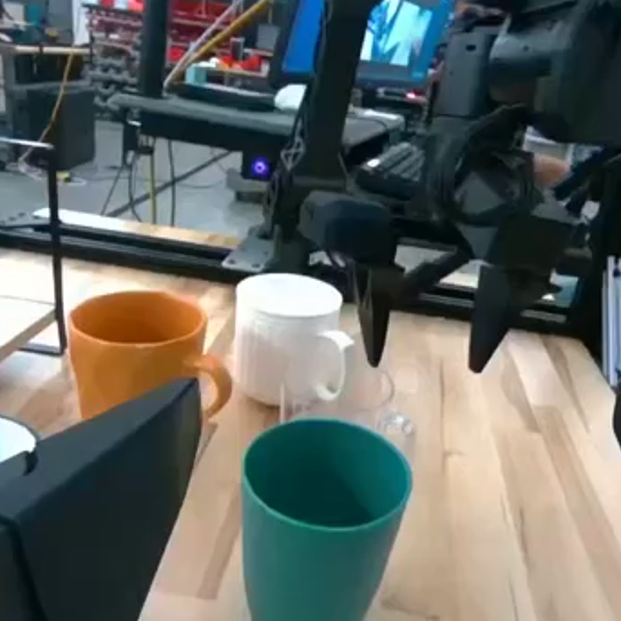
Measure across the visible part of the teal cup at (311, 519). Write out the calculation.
Physical size ≈ 6.8 cm
Edges: (243, 519), (401, 519)
Size in the image = 401 − 243 = 158 px
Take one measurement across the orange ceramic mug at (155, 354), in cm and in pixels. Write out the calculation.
Physical size ≈ 8.2 cm
Edges: (69, 354), (203, 354)
Size in the image = 203 − 69 = 134 px
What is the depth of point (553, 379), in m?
0.600
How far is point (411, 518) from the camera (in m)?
0.388
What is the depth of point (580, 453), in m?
0.485
